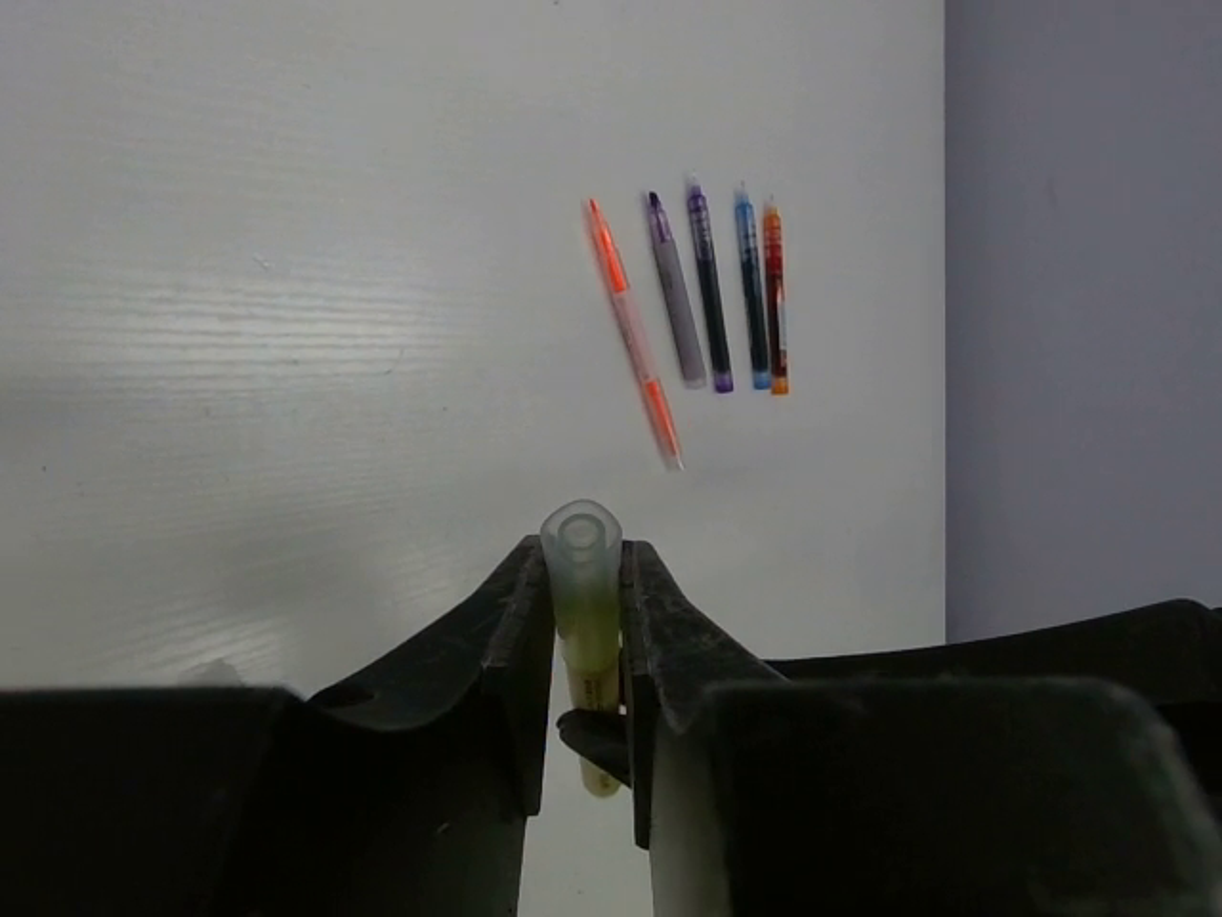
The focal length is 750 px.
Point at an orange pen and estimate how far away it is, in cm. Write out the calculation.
Position in the image: (604, 247)
Edges: (590, 201), (677, 468)
Size in pixels = sqrt((677 - 590)**2 + (468 - 201)**2) = 281 px
Actual size ~ 14.5 cm
Depth = focal length * actual size / size in pixels = 750 * 14.5 / 281 = 38.7 cm
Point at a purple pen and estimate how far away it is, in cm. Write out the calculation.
Position in the image: (659, 228)
Edges: (651, 192), (697, 387)
Size in pixels = sqrt((697 - 651)**2 + (387 - 192)**2) = 200 px
Actual size ~ 10.4 cm
Depth = focal length * actual size / size in pixels = 750 * 10.4 / 200 = 39.0 cm
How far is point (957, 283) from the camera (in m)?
0.693
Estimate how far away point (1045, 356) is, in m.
0.652
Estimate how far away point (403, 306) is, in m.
0.288
